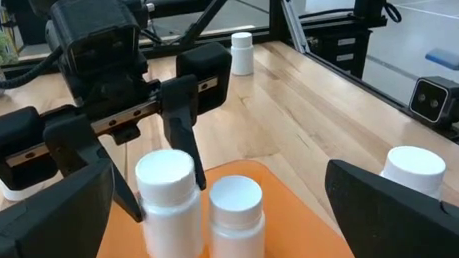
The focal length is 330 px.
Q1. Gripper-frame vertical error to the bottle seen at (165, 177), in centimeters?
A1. down: 4 centimeters

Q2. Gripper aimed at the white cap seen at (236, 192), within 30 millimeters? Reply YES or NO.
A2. NO

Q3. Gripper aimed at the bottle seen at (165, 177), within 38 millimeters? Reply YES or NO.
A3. NO

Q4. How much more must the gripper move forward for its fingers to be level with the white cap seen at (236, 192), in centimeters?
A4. 9 centimeters

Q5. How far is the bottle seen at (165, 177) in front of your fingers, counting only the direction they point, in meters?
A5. 0.07 meters

